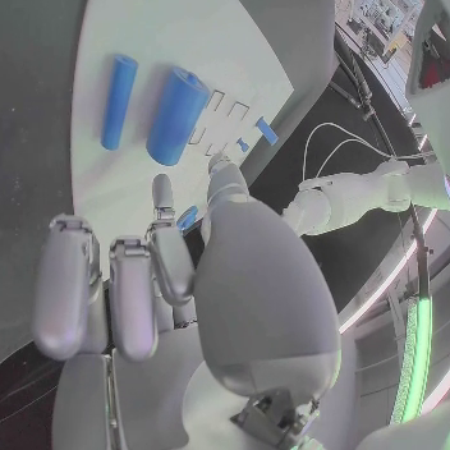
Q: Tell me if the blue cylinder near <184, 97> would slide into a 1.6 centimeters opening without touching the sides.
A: no
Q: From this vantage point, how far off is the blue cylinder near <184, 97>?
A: about 10.5 centimeters
